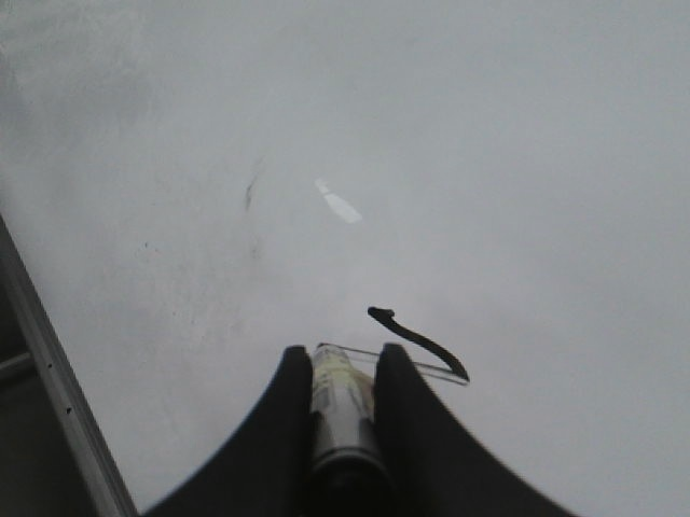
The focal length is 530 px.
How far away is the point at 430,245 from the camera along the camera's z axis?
24.7 cm

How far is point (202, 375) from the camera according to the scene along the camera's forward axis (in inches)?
9.78

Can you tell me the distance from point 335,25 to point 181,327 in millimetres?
190

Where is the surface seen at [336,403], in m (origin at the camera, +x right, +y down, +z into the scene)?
(-0.002, 0.031, 0.103)

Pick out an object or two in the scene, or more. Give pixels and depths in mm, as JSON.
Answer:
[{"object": "white marker pen", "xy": [340, 404], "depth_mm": 103}]

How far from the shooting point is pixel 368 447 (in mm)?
86

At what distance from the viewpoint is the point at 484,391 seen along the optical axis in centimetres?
21.9

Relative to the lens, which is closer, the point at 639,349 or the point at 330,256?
the point at 639,349

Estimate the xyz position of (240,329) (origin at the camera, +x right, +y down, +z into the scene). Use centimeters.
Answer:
(-5.2, 3.9, 25.4)

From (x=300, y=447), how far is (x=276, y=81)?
0.848 ft

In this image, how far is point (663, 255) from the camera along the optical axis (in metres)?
0.221

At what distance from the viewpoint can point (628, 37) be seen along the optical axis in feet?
0.859

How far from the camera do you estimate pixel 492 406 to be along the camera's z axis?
21.7 cm

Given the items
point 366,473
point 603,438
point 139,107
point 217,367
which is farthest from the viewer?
point 139,107

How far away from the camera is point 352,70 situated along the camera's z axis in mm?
294

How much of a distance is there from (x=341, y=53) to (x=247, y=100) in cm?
6.0

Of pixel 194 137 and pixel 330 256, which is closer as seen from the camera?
pixel 330 256

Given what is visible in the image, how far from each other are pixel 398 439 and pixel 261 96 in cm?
25.4
